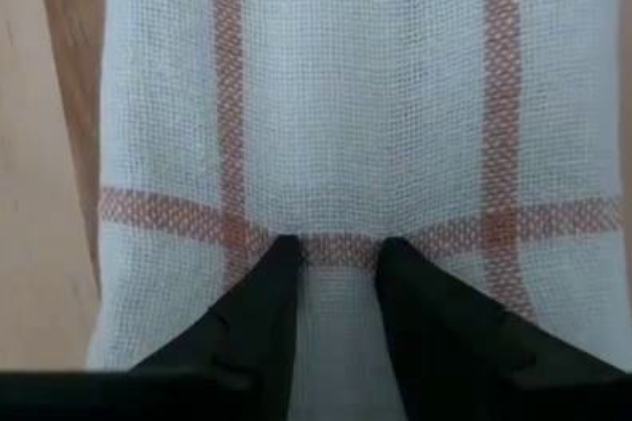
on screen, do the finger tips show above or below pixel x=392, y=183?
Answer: below
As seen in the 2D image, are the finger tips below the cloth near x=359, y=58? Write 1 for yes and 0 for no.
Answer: 1
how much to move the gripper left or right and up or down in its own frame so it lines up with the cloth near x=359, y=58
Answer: right: 0.2 cm, then up: 4.4 cm
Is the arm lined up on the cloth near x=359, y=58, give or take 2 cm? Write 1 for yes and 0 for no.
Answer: 0
